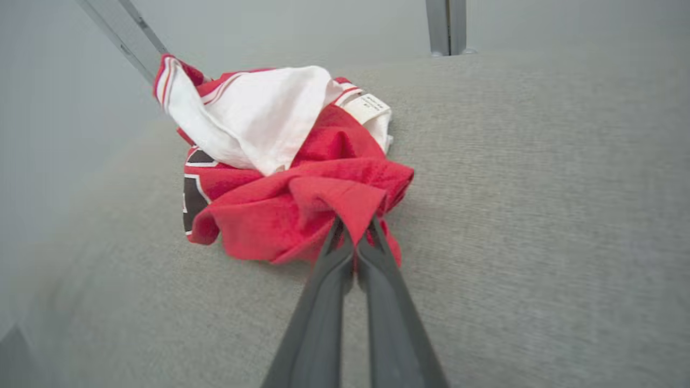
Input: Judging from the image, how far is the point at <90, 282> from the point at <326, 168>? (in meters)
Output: Straight line: 0.297 meters.
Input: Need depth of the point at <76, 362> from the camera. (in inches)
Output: About 8.5 inches from the camera.
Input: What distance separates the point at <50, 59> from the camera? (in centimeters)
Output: Maybe 75.6 centimeters.
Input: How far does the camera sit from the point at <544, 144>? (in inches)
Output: 7.2 inches.
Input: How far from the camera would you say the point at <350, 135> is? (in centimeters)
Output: The depth is 19.1 centimeters.
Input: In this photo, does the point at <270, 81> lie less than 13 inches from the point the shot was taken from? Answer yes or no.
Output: yes
